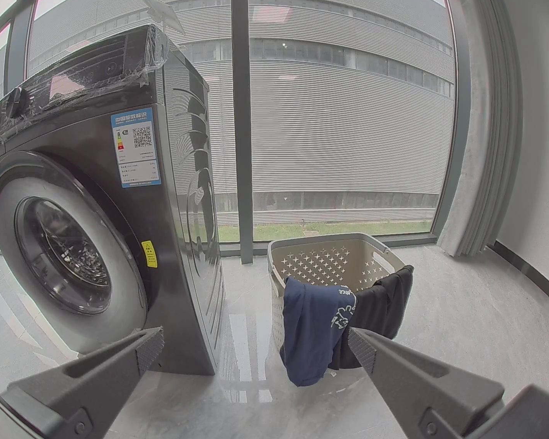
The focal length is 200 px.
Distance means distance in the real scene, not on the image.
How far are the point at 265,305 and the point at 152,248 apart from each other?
63.2 cm

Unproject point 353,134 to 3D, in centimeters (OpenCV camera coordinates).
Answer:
(44.7, -47.5, 106.0)

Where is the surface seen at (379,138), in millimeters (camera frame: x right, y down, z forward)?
(627, -476, 1088)

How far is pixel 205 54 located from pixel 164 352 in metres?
1.191

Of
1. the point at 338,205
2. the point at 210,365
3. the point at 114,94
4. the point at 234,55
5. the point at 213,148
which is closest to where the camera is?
the point at 114,94

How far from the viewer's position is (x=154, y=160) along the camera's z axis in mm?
245

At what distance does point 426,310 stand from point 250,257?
92.8 centimetres

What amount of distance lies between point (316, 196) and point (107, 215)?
1072mm

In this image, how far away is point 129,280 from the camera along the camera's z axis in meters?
0.270

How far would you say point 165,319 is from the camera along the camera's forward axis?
36.9 cm

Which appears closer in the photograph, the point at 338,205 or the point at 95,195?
the point at 95,195

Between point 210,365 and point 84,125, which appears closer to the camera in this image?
point 84,125

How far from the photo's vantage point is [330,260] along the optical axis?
71.0cm

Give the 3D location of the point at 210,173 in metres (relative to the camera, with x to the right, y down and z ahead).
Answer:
(-0.191, -0.142, 0.578)

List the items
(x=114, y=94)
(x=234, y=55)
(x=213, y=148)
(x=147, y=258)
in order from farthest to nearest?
(x=213, y=148), (x=234, y=55), (x=147, y=258), (x=114, y=94)

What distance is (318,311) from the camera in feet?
1.290

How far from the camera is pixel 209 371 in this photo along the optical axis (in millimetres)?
482

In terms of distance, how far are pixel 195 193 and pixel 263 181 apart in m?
0.705

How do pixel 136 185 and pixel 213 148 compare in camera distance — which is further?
pixel 213 148

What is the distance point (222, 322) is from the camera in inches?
28.12

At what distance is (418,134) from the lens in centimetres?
110.9

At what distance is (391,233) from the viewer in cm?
137.6

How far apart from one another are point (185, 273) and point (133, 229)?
12.2 cm
